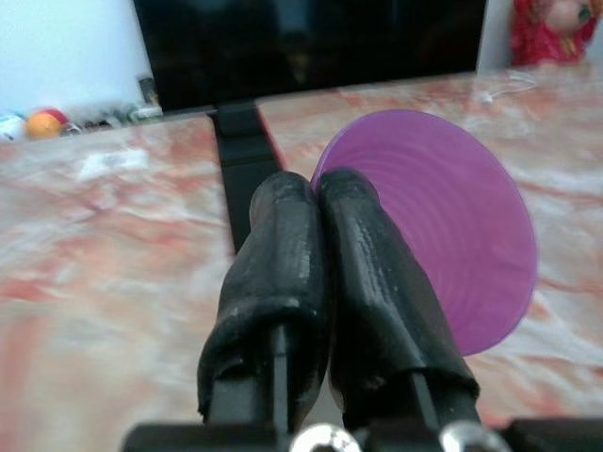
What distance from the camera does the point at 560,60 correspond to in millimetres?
1280

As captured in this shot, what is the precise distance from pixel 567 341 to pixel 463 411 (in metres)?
0.227

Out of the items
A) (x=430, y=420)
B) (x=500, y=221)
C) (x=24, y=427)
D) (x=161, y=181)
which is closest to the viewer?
(x=430, y=420)

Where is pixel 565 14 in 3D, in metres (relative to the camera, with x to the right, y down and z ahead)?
(0.845, -0.661, 1.201)

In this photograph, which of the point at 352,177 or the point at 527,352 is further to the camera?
the point at 527,352

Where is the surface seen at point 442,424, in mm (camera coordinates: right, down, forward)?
(24, 34, 64)

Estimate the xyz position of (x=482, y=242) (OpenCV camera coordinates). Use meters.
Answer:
(0.067, 0.007, 0.138)

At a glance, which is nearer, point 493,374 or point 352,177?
point 352,177

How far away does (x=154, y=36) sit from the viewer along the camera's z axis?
3.400 feet

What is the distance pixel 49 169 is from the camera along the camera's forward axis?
56.6 cm

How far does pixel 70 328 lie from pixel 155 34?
98.1cm

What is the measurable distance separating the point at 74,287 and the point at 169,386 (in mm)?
149

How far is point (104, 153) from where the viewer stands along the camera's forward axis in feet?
1.990

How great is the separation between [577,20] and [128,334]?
5.099 feet

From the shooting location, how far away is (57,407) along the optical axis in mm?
229

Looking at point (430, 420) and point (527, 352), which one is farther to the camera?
point (527, 352)

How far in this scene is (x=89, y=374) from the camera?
0.813ft

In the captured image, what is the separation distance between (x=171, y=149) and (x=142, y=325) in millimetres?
388

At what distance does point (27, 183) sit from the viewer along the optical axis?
0.523 meters

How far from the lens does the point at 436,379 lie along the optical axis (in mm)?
69

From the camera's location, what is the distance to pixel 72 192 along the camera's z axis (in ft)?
1.608

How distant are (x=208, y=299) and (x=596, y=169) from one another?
45.2 cm

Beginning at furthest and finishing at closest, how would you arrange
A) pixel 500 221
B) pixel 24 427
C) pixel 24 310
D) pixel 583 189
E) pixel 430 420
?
pixel 583 189 → pixel 24 310 → pixel 24 427 → pixel 500 221 → pixel 430 420
